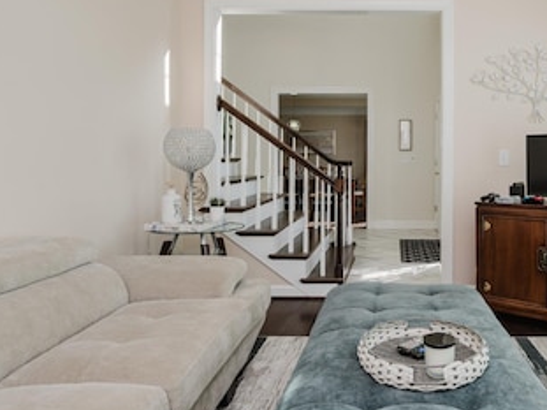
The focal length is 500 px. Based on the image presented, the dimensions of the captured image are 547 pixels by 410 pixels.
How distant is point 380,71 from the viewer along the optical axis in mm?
7506

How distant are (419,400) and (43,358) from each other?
4.18 feet

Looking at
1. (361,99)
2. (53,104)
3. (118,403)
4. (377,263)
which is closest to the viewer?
(118,403)

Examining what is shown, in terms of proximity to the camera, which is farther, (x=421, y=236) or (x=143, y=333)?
(x=421, y=236)

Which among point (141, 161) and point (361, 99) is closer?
point (141, 161)

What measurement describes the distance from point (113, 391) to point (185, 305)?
82 centimetres

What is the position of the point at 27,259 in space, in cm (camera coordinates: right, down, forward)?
(-92, 20, 214)

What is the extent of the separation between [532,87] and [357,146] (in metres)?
6.81

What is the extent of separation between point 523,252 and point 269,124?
404 cm

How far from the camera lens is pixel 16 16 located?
8.10 ft

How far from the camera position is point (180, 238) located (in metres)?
4.19

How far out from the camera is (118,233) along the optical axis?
11.3 feet

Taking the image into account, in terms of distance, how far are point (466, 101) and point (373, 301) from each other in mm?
2231

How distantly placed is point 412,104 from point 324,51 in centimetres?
159

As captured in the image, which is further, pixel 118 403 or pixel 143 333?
pixel 143 333

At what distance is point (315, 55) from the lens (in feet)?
24.7

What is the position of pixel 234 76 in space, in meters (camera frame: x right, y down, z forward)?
(-0.55, -1.99, 7.78)

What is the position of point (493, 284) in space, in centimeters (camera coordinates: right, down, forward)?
(153, 55, 336)

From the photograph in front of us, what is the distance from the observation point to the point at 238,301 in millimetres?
2400

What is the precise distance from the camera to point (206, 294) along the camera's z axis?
2509 millimetres

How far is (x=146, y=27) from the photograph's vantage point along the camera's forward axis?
3.65 m

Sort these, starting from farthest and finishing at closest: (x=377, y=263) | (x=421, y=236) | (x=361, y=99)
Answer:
(x=361, y=99)
(x=421, y=236)
(x=377, y=263)

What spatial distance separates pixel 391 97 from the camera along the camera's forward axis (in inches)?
297
